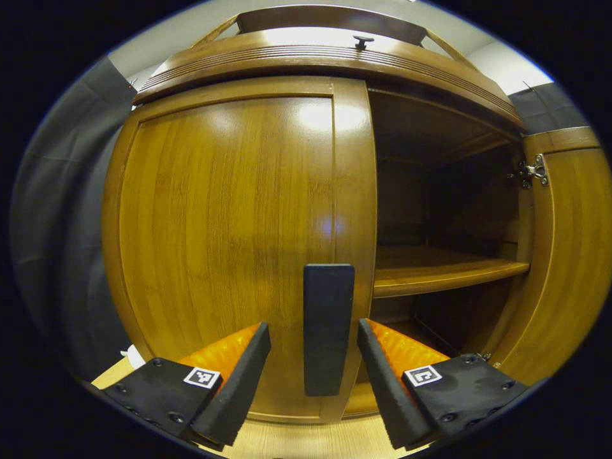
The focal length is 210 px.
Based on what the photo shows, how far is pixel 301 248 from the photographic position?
0.151 m

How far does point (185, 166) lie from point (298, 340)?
0.198 m

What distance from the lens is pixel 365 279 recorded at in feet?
0.498

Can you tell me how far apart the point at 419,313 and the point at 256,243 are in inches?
22.30

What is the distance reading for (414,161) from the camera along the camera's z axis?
1.461 ft

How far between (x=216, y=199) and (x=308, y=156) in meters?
0.080

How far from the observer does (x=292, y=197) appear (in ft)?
0.486

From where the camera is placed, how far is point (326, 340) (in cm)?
11.7

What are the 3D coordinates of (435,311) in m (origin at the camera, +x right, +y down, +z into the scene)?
(0.335, 0.240, 0.409)

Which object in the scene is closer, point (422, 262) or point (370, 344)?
point (370, 344)

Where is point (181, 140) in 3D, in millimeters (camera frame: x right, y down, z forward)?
(-112, -91, 141)

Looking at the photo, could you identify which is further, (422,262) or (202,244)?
(422,262)

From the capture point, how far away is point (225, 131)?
142 millimetres

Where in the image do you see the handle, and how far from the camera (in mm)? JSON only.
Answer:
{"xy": [327, 328], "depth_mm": 117}

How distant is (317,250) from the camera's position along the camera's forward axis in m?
0.152

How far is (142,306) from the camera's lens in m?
0.150

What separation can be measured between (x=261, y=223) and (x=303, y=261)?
4.5 cm

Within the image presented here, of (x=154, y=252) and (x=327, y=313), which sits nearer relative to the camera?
(x=327, y=313)
